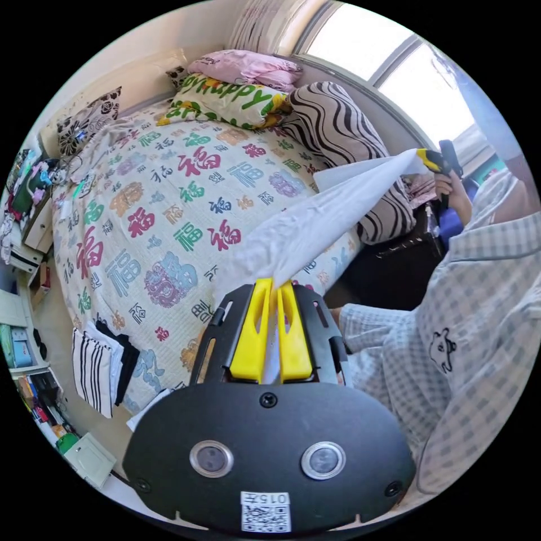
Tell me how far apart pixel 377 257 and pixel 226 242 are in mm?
713

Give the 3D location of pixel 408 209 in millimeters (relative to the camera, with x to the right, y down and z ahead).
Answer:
(589, -290, 497)

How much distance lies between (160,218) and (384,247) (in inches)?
38.87

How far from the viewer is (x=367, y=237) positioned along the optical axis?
27.12 inches

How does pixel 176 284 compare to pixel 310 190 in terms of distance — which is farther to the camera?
pixel 310 190

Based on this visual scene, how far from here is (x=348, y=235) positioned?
0.68 metres

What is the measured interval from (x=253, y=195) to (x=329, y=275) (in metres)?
0.44

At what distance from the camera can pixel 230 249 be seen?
1.687 ft

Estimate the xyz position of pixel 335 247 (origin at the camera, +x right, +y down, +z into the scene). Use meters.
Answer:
(0.265, -0.126, 0.633)

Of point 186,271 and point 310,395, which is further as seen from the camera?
point 186,271

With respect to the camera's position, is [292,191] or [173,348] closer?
[173,348]

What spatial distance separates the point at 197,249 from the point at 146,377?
18.68 inches

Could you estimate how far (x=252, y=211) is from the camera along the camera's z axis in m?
0.56

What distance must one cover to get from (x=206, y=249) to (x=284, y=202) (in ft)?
1.19

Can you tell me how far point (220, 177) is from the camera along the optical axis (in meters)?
0.56

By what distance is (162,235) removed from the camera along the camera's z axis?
461 mm

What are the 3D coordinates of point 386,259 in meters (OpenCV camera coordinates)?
(0.563, -0.087, 0.667)

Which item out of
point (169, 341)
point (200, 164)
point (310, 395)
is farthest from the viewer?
point (200, 164)

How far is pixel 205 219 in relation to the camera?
1.665ft

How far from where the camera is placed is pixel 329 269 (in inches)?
24.01

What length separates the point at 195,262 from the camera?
0.48 meters

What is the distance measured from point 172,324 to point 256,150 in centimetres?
85.5

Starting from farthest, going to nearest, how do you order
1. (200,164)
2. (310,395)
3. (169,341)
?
(200,164) > (169,341) > (310,395)
